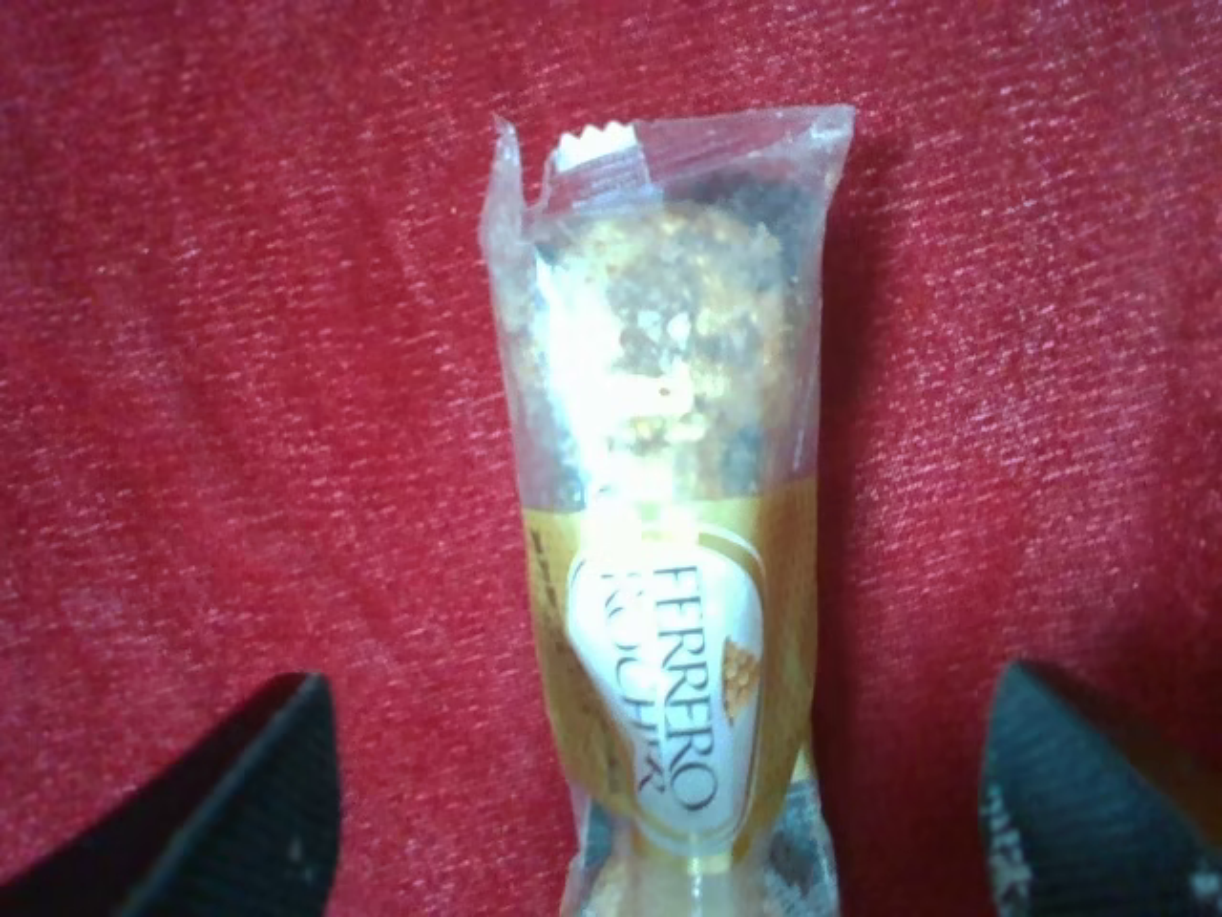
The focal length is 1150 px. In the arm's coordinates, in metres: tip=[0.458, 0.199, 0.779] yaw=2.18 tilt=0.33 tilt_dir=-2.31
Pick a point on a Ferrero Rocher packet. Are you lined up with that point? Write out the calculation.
Ferrero Rocher packet: at (669, 537)
Going straight down, the gripper lands at: (658, 713)
Error right in the picture ≈ 0.002 m
Error up in the picture ≈ 0.020 m
Picture right, in the arm's axes = (cos(yaw), sin(yaw)) = (cos(2.18), sin(2.18)) = (-0.572, 0.820)
Picture up, in the arm's axes = (-sin(yaw), cos(yaw)) = (-0.820, -0.572)
Move = error right × picture right + error up × picture up = 0.002 × (-0.572, 0.820) + 0.020 × (-0.820, -0.572) = (-0.018, -0.010) m
Goal = tip + move = (0.458, 0.199) + (-0.018, -0.010) = (0.440, 0.189) m
Length of the move = √((-0.018)² + (-0.010)²) = 0.021 m
Lined up (within 0.02 m)? 0.021 ≥ 0.02, so no
